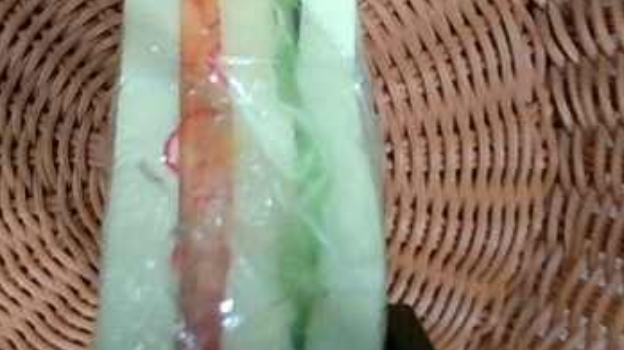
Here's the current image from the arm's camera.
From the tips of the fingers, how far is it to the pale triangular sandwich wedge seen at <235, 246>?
4.8 cm

